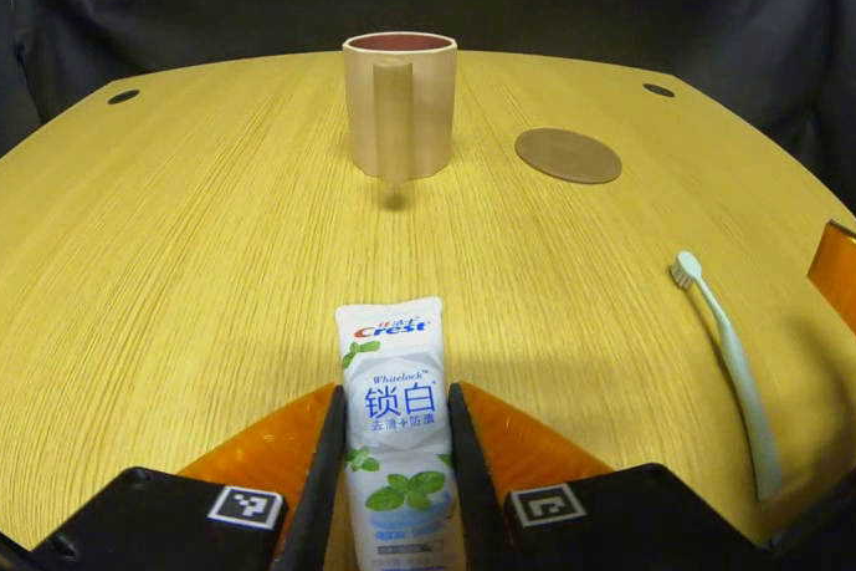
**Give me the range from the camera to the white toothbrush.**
6.9 inches

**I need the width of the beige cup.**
2.5 inches

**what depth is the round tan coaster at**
11.4 inches

